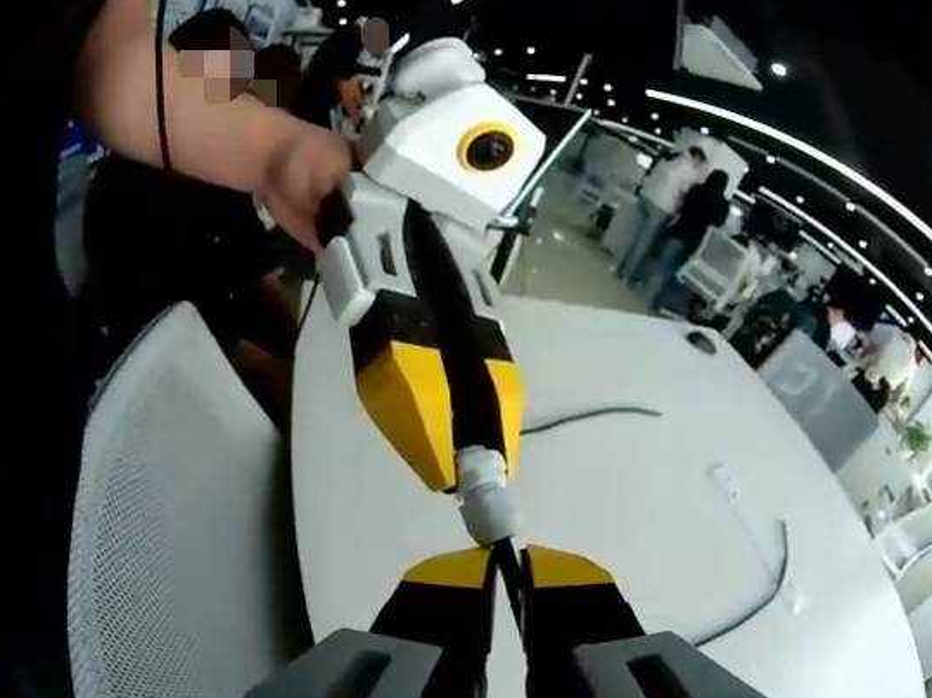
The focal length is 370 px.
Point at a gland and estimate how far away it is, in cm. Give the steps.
Position in the image: (483, 486)
Endpoints: (458, 501), (507, 490)
Apparent size = √((507 - 458)² + (501 - 490)²) = 50 px
Actual size ≈ 1.6 cm
Distance from the camera = focal length · actual size / apparent size = 370 · 1.6 / 50 = 11.8 cm
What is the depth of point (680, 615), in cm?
30.3
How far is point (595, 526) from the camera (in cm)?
37.3
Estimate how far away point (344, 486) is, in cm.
31.3
